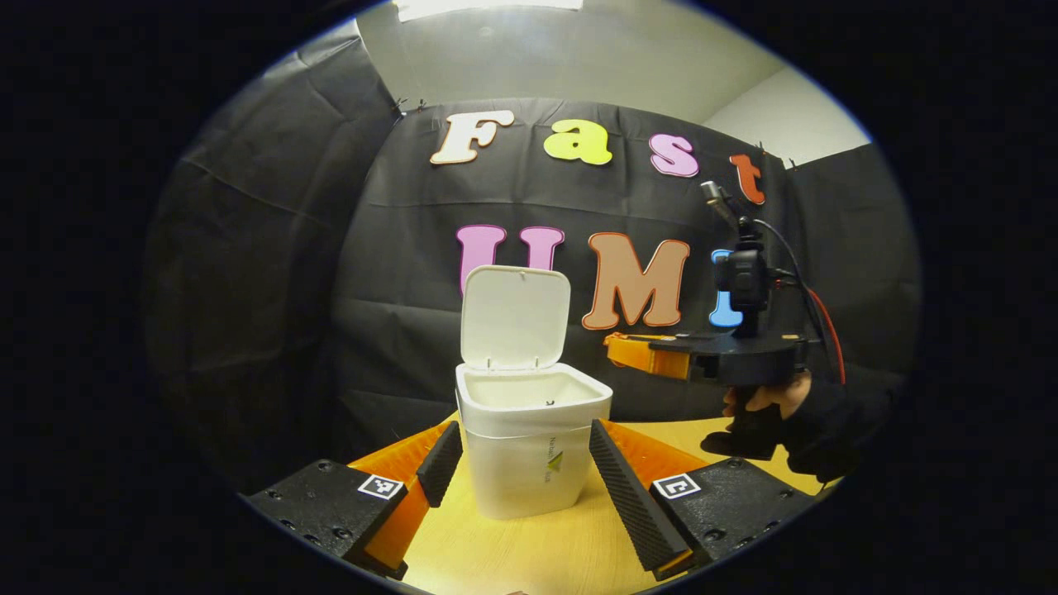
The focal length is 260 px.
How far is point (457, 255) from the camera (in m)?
0.74
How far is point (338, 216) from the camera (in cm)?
63.3
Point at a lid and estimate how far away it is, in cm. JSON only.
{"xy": [516, 296], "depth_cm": 43.7}
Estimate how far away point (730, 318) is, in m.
0.66
